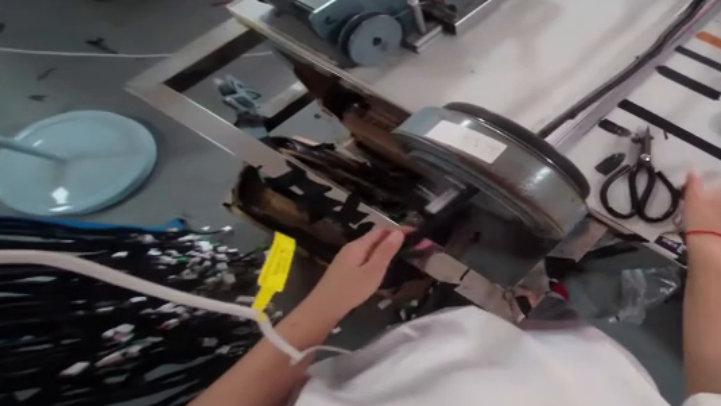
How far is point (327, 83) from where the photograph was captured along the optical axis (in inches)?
33.10

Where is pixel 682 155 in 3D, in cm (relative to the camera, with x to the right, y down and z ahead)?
(40.6, -7.9, 45.4)

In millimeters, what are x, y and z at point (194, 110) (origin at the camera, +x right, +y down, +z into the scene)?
(-215, -172, 713)

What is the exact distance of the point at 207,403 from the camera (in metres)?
0.403

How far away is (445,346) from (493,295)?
117 mm

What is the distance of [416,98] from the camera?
583mm

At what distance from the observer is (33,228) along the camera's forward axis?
49.54 inches

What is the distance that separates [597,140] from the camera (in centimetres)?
49.6

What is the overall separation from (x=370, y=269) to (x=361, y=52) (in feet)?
1.142

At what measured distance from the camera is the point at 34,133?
197.7cm

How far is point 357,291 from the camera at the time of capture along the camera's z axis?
17.45 inches

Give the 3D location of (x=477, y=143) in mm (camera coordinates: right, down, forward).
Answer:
(92, -64, 343)

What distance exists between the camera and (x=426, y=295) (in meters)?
1.383

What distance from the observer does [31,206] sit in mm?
2000
